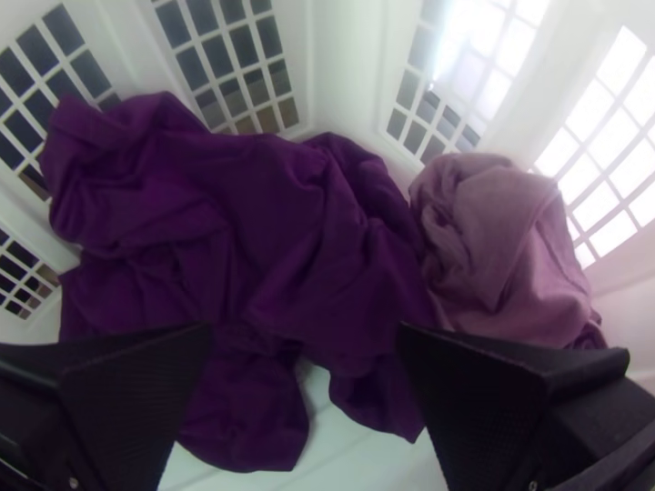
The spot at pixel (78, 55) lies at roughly 11.9 centimeters from the camera.
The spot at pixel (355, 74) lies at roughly 23.1 centimeters from the camera.
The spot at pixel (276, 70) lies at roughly 22.2 centimeters from the camera.
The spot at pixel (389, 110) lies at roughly 24.1 centimeters from the camera.
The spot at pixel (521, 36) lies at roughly 12.2 centimeters from the camera.
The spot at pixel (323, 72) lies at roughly 23.7 centimeters from the camera.
